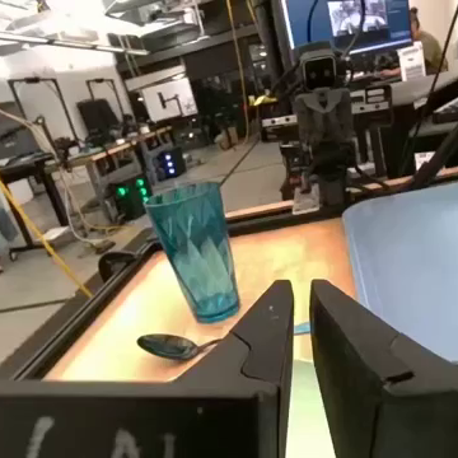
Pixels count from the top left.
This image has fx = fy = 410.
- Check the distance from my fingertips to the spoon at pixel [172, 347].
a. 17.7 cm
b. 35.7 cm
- b. 35.7 cm
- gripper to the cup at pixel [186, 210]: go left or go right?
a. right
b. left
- b. left
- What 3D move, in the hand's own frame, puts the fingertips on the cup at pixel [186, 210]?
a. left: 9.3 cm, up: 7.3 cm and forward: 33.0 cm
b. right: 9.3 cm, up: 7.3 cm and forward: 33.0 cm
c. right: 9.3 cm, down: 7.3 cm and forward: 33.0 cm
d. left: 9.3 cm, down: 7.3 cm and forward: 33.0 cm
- d. left: 9.3 cm, down: 7.3 cm and forward: 33.0 cm
